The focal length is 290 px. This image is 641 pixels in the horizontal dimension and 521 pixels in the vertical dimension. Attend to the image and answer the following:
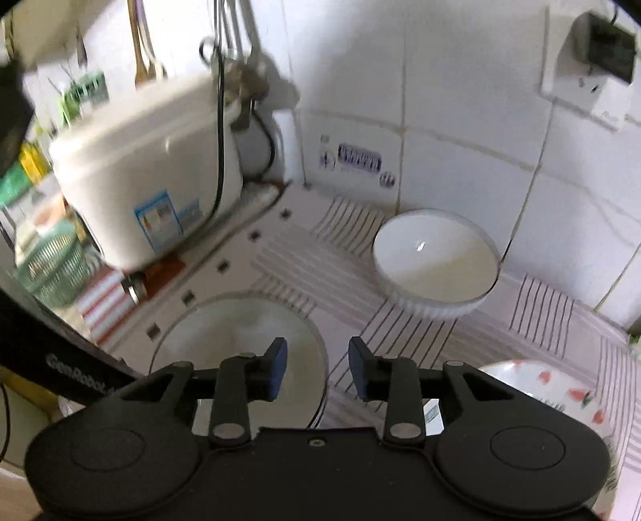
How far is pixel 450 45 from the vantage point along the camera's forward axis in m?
0.19

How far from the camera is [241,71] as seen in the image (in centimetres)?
28.3

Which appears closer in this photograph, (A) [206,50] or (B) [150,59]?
(A) [206,50]

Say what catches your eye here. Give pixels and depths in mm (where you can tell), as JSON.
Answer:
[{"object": "lone bowl", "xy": [437, 261], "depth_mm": 286}, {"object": "patterned plates", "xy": [561, 397]}]

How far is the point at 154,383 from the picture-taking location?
75 millimetres

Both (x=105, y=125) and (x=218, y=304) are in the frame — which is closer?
(x=218, y=304)

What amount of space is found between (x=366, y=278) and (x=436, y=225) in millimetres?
92

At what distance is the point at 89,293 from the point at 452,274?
0.47 m

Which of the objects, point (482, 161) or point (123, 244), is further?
point (123, 244)

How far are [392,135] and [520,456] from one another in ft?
1.09

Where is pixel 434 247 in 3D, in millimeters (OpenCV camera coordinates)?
(120, -30, 285)

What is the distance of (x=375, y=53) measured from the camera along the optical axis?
0.798ft

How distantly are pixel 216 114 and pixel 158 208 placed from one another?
5.15 inches

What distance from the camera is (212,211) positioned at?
37.1 cm

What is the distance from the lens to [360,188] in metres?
0.39

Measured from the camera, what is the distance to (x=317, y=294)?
0.30m

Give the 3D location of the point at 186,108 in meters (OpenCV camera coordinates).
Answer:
(-0.143, -0.188, 0.272)

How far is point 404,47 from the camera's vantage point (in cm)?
22.1
